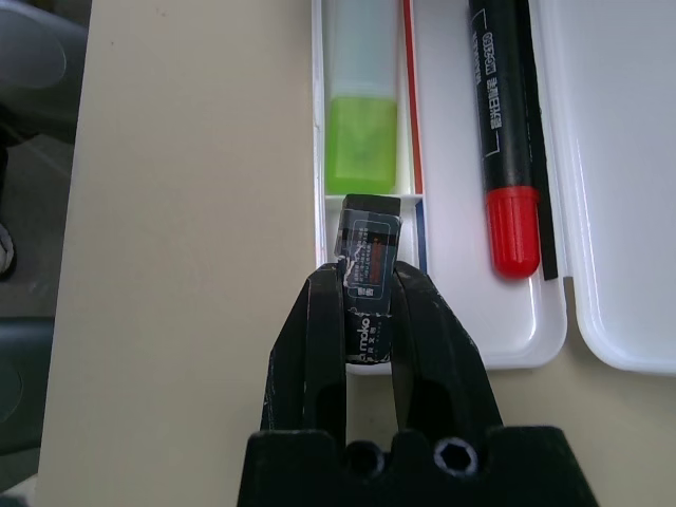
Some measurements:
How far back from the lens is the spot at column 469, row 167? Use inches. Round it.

Maybe 6 in.

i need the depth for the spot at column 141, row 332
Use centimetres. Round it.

The depth is 15 cm.

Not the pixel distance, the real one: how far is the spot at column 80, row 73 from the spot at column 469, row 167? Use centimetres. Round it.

Around 31 cm, point to point.

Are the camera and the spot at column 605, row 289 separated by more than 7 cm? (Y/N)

Y.

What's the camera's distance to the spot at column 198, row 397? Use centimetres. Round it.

Maybe 15 cm.

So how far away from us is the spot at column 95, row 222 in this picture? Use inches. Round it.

It's 6 in away.

